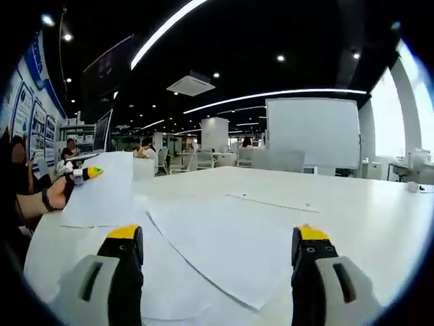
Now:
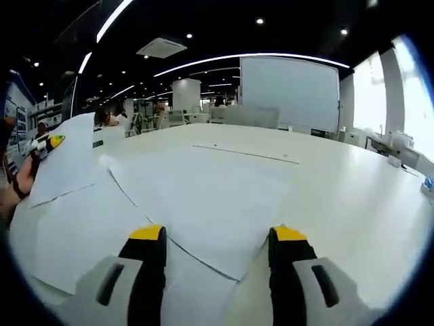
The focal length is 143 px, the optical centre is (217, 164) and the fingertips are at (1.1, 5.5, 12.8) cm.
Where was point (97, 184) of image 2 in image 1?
[137, 224]
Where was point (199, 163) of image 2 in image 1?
[232, 214]
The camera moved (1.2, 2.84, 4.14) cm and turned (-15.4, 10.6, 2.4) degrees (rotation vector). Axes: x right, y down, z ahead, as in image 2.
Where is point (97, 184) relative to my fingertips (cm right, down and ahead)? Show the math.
In image 1: (137, 224)
Lens distortion: too large to triangulate
Depth ≈ 18.6 cm
Right of the camera ≈ -21.2 cm
Down from the camera ≈ 3.4 cm
Offset = (right, down, depth) − fingertips = (-21.2, 3.4, 18.6) − (1.1, 5.5, 12.8) = (-22.3, -2.1, 5.8) cm
Would closing now pinch that exact spot? no
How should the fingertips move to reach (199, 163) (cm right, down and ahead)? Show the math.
In image 1: (232, 214)
Lens distortion: too large to triangulate
Depth ≈ 28.5 cm
Right of the camera = (x − centre x) × depth / focal length = (199 − 217) × 28.5 / 143 = -3.6 cm
Down from the camera = (y − centre y) × depth / focal length = (163 − 164) × 28.5 / 143 = -0.2 cm
Offset = (right, down, depth) − fingertips = (-3.6, -0.2, 28.5) − (1.1, 5.5, 12.8) = (-4.7, -5.7, 15.7) cm
Would closing now pinch that exact spot? no
